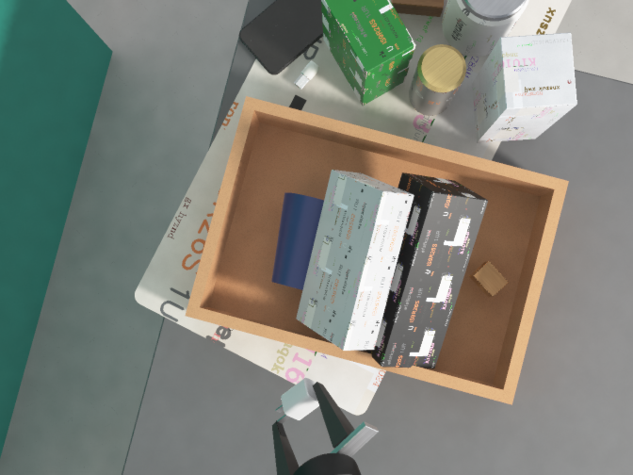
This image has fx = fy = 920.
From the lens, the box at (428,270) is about 989 mm away.
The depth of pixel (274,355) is 1108 mm.
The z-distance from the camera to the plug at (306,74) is 1115 mm.
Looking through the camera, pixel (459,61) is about 991 mm away.
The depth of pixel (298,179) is 1119 mm.
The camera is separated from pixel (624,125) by 1118 mm.
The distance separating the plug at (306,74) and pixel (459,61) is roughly 208 mm.
